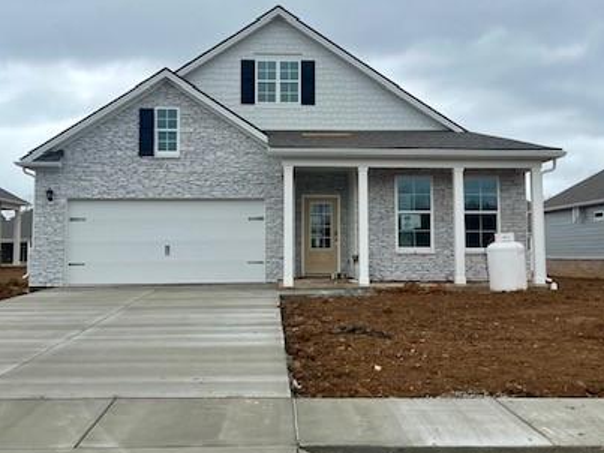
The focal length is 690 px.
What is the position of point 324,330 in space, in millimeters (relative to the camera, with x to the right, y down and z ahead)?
(321, 1475, 9925)

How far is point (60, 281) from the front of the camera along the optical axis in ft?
53.8

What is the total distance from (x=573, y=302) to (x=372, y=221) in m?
4.96

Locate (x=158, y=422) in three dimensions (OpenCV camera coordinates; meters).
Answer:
(-1.12, 1.52, 5.49)

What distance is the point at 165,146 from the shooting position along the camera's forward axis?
54.3 feet

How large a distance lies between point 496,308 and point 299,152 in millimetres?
5400

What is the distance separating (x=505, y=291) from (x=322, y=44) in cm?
837

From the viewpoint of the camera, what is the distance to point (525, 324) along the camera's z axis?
10640 mm

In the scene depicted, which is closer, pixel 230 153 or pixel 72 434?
pixel 72 434

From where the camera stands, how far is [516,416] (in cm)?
557

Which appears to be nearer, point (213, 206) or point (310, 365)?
point (310, 365)

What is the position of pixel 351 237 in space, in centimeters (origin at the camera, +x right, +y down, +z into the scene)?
(123, 27, 1722)

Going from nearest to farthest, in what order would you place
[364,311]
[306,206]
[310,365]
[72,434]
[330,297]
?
[72,434]
[310,365]
[364,311]
[330,297]
[306,206]

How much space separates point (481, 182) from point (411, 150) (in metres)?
2.38

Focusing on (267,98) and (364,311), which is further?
(267,98)

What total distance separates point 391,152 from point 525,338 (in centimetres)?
682

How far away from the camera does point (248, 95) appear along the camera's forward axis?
61.4 feet

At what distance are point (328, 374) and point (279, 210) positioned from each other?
9626 millimetres

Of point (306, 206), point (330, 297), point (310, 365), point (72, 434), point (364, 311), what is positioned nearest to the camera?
point (72, 434)

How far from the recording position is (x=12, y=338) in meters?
9.52

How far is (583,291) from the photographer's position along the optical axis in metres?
16.2

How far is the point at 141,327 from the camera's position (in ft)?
34.0

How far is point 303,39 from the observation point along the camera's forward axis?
18862 millimetres
